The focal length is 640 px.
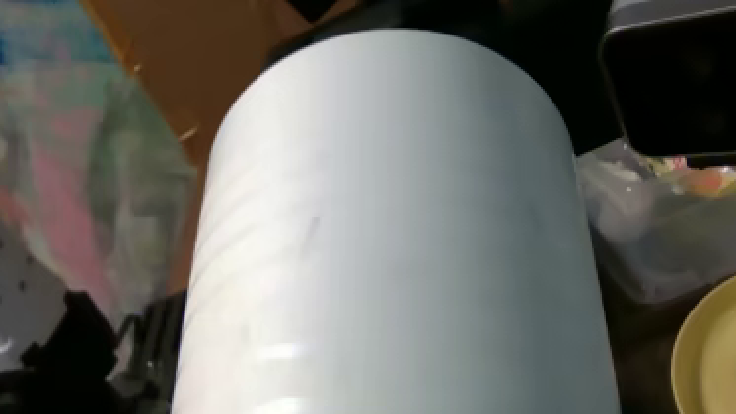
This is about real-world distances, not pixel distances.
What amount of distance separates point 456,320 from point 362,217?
1.8 cm

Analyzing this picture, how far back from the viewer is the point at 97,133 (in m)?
1.135

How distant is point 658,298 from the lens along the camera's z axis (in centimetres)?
43.0

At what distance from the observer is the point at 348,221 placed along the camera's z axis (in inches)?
3.19

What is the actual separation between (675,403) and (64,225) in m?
1.131

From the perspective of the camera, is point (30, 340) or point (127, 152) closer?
point (30, 340)

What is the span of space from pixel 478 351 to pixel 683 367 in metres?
0.363

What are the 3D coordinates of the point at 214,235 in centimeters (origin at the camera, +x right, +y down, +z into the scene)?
(-2.2, 0.4, 9.4)

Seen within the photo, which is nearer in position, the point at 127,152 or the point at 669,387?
the point at 669,387

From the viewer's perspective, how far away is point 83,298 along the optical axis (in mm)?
452

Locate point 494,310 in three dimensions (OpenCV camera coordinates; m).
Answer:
(0.015, 0.012, 0.076)

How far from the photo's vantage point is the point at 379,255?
0.255 feet

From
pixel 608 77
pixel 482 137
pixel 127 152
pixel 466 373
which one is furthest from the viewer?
pixel 127 152

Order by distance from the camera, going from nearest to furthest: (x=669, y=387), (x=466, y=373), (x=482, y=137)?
1. (x=466, y=373)
2. (x=482, y=137)
3. (x=669, y=387)

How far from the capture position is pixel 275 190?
0.087 meters

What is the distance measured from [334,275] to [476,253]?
0.059 feet

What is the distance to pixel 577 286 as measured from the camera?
8.7cm

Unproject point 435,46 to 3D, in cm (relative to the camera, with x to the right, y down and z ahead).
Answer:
(1.0, -2.5, 9.9)

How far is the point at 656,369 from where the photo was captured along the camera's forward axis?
1.284 ft

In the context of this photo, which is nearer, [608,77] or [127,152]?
[608,77]

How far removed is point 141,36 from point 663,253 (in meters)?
0.779

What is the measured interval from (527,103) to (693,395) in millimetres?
336

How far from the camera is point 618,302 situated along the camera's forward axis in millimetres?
444
